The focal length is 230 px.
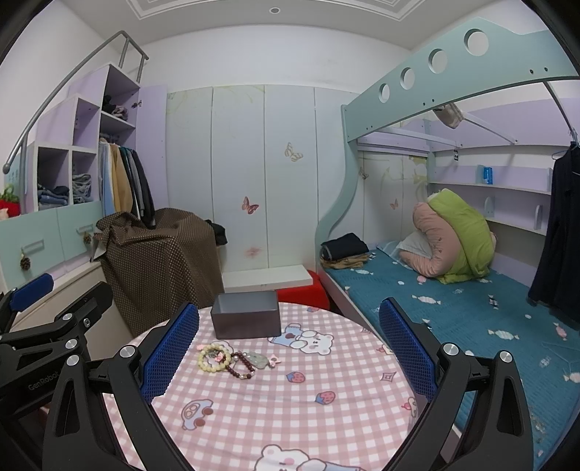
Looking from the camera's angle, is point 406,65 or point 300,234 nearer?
point 406,65

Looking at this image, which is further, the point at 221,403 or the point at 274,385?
the point at 274,385

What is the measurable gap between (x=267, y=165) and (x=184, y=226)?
0.837 m

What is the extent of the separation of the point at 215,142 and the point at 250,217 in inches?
25.46

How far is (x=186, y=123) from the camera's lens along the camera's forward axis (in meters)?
1.473

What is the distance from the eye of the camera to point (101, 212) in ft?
3.077

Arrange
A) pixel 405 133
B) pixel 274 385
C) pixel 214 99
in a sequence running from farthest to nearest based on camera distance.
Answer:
pixel 214 99
pixel 405 133
pixel 274 385

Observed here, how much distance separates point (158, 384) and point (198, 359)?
38.5 cm

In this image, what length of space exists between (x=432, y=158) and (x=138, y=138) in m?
2.577

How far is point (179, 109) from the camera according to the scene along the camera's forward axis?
56.39 inches

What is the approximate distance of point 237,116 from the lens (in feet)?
5.039

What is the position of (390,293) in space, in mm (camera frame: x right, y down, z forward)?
(568, 324, 1169)

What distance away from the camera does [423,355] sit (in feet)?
0.217

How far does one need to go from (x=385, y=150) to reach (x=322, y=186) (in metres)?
0.669

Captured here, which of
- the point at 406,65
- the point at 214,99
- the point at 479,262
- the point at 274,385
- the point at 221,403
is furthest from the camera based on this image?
the point at 214,99

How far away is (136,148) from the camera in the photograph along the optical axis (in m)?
1.339

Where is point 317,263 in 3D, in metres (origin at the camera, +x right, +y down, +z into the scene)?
(0.222, 0.231, 1.838)

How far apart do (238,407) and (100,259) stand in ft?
3.403

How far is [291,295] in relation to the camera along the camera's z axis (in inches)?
58.72

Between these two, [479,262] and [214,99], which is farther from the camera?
[214,99]

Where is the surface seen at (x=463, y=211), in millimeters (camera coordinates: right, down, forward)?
(1179, -172, 1206)

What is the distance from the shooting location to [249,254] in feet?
5.792

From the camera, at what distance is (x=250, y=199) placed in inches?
66.32
